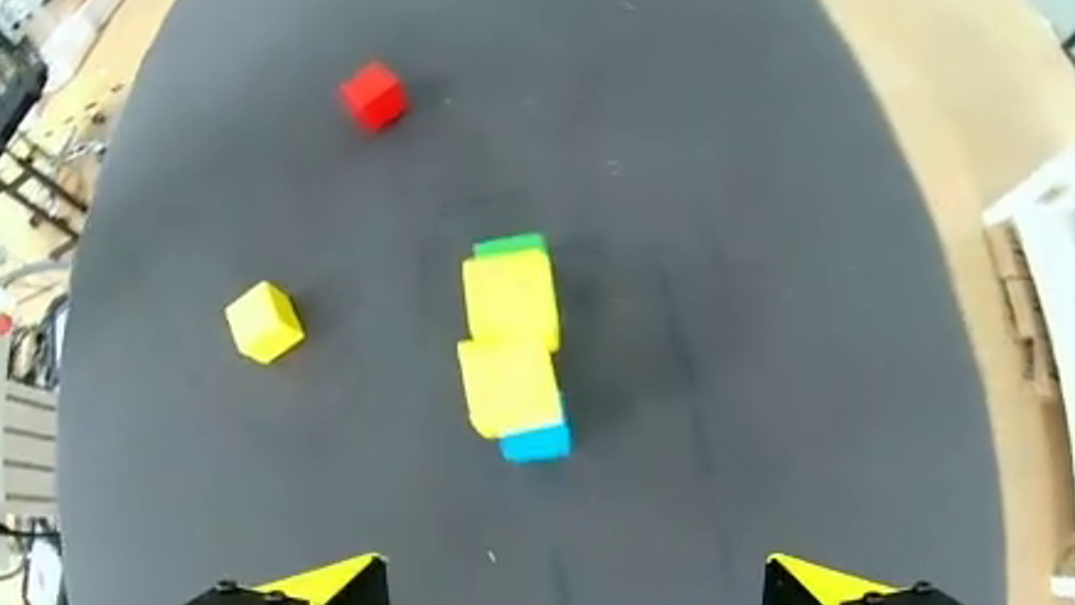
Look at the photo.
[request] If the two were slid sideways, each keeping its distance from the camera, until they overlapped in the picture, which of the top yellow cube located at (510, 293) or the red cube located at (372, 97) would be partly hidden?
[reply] the red cube
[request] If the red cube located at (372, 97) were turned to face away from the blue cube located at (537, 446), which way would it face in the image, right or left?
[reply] left
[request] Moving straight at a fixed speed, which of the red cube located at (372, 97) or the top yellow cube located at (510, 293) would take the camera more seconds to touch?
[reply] the red cube
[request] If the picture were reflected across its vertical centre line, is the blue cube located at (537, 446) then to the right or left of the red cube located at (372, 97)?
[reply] left
